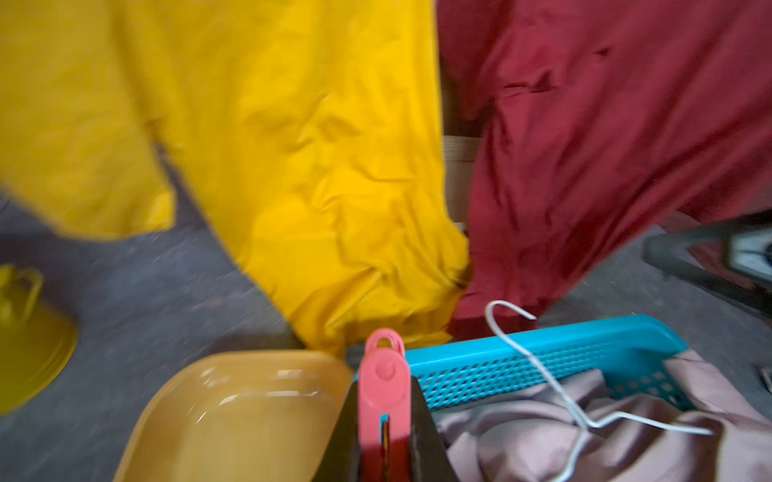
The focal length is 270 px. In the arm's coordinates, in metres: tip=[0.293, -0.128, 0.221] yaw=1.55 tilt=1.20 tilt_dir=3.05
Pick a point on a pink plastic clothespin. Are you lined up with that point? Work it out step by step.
Pink plastic clothespin: pixel (382, 401)
Where the gripper would land if lowered straight down: (383, 392)
Error right in the picture ≈ -0.007 m
Error up in the picture ≈ -0.010 m
Picture right, in the arm's axes = (cos(yaw), sin(yaw)) = (cos(1.55), sin(1.55)) = (0.021, 1.000)
Picture up, in the arm's axes = (-sin(yaw), cos(yaw)) = (-1.000, 0.021)
Move = error right × picture right + error up × picture up = -0.007 × (0.021, 1.000) + (-0.010) × (-1.000, 0.021) = (0.010, -0.007) m
New position = tip + move = (0.293, -0.128) + (0.010, -0.007) = (0.303, -0.135) m
Length of the move = √(0.010² + (-0.007)²) = 0.012 m
Lined up (within 0.02 m)? 0.012 < 0.02, so yes
